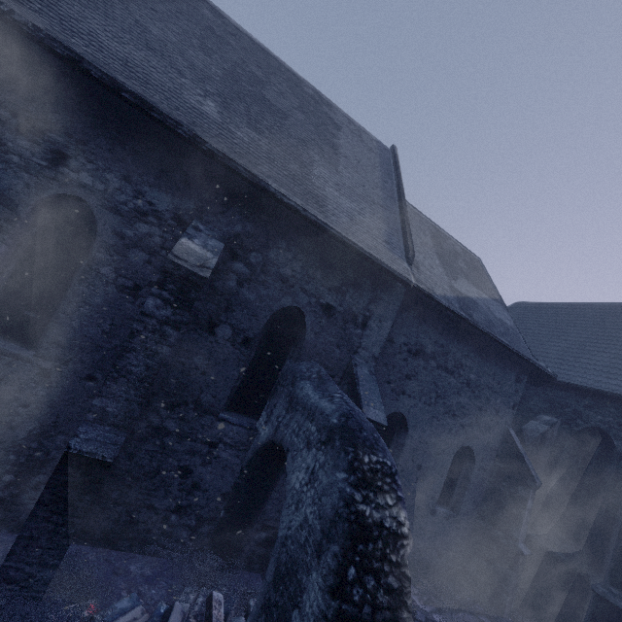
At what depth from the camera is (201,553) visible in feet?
20.0

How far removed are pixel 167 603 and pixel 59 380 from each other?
4.03m

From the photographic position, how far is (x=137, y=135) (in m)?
5.52

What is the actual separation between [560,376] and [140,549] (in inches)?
537

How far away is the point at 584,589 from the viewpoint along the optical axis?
836 cm

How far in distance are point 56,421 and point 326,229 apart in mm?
5898

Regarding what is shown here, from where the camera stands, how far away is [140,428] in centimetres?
564

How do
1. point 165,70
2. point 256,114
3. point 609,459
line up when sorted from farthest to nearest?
point 609,459
point 256,114
point 165,70

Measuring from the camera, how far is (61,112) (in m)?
5.10

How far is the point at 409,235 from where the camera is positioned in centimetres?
866

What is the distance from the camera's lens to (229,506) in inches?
245

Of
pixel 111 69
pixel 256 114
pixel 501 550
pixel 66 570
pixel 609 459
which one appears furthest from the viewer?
pixel 609 459

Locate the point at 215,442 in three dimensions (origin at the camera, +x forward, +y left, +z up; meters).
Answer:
(6.15, 1.89, -2.60)

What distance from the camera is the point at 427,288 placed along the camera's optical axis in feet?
27.1

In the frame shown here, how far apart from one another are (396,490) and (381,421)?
265 centimetres

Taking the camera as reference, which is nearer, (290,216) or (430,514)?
(290,216)

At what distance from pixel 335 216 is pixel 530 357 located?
25.3ft

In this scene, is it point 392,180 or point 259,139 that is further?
point 392,180

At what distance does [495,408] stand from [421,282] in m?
4.88

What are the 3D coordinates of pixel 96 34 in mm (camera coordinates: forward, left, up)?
(5641, 3887, 5015)

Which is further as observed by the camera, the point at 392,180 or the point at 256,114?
the point at 392,180

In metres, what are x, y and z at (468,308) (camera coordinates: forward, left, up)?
(9.43, -4.79, 0.07)

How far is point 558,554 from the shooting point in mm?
9227
